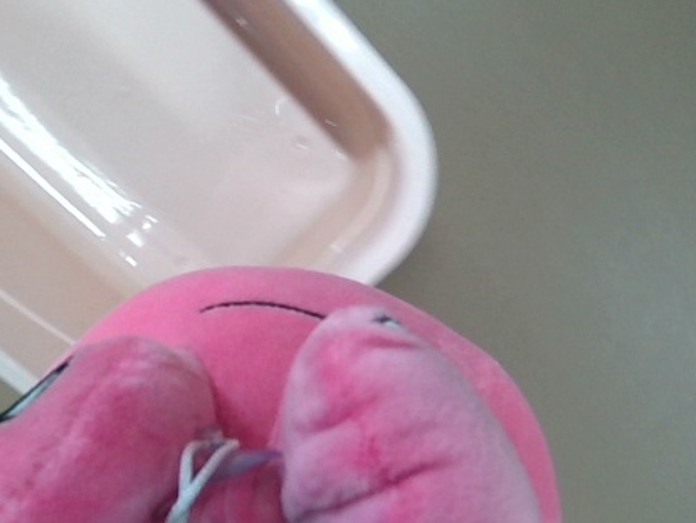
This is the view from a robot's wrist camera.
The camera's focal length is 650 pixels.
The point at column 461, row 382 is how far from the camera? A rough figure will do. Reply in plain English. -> 11 cm, roughly.
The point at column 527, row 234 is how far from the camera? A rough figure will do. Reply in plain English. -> 46 cm, roughly.
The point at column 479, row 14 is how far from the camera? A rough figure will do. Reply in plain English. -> 42 cm, roughly.
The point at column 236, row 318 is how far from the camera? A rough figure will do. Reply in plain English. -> 14 cm, roughly.
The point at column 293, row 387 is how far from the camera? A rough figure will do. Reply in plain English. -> 11 cm, roughly.
